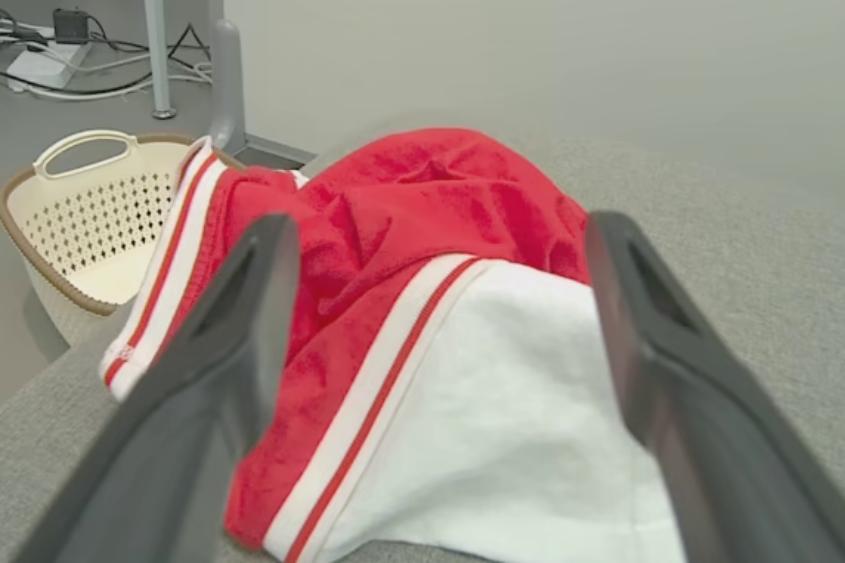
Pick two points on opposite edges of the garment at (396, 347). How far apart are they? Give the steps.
Physical size: about 15.0 cm
Endpoints: (391, 538), (402, 134)
Size in the image = sqrt((402 - 391)^2 + (538 - 134)^2) = 404 px
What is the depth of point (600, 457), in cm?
21.8
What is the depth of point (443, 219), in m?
0.253
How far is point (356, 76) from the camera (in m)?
0.912
